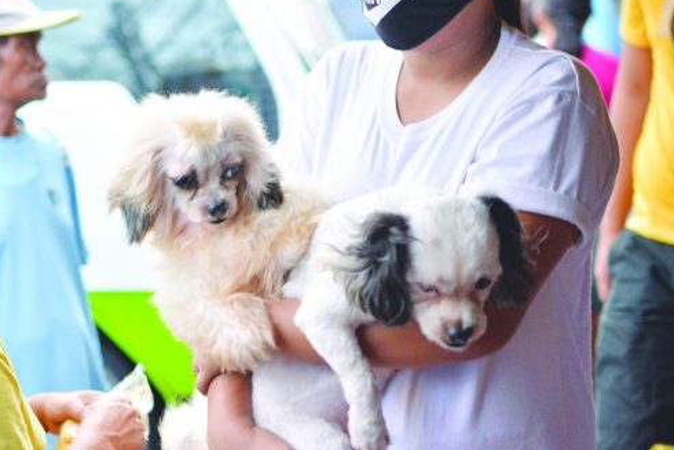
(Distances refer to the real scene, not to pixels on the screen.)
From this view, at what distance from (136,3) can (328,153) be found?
2725mm

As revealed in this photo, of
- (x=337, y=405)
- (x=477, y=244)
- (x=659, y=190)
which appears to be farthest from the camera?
(x=659, y=190)

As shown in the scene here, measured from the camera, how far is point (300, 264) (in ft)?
7.35

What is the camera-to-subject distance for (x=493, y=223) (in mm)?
1844

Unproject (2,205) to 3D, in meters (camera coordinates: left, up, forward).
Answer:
(1.16, 0.07, 3.98)

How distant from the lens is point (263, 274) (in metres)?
2.27

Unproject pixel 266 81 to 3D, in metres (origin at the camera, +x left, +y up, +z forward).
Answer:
(0.28, 0.57, 4.63)

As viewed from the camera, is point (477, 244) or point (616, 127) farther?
point (616, 127)

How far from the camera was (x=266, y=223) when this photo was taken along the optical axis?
7.52ft

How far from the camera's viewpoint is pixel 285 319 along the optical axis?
2.09 m

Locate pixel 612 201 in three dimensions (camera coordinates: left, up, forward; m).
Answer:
(-1.06, 0.09, 4.46)

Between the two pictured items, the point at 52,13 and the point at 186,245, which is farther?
the point at 52,13

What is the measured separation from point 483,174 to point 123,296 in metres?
2.91

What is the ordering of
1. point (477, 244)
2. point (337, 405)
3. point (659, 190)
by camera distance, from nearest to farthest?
point (477, 244)
point (337, 405)
point (659, 190)

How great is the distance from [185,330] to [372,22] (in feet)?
2.34

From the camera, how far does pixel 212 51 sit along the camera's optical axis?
15.5 ft

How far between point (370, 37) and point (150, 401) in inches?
199

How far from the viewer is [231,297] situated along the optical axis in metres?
2.23

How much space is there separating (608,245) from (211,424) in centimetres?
260

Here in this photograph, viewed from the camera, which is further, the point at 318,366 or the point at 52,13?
the point at 52,13

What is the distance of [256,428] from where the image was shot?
2.14 m

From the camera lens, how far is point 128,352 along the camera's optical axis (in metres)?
4.68

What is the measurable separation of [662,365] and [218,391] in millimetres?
1927
